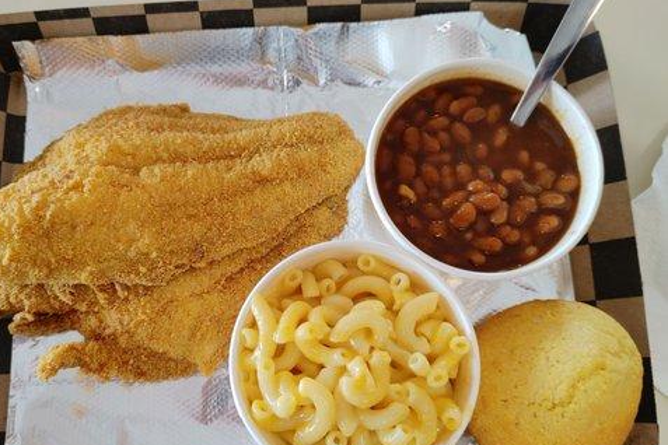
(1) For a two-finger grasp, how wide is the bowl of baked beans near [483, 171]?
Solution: 9 cm
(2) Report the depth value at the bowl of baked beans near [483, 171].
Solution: 41 cm
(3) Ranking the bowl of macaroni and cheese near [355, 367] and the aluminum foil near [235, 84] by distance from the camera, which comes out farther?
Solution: the aluminum foil
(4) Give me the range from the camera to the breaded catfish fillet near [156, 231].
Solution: 42 cm
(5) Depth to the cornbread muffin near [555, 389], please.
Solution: 41 cm
